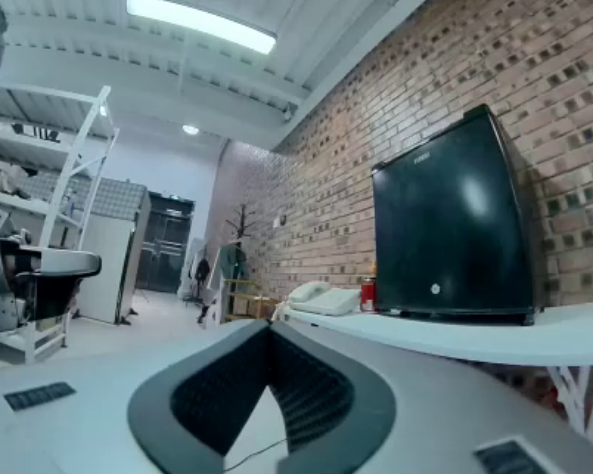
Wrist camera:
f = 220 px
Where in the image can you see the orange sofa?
The camera can't see the orange sofa from here.
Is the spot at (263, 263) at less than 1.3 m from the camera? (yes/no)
no
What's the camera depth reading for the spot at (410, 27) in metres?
0.99 m
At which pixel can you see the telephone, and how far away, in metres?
(323, 299), 0.69 m
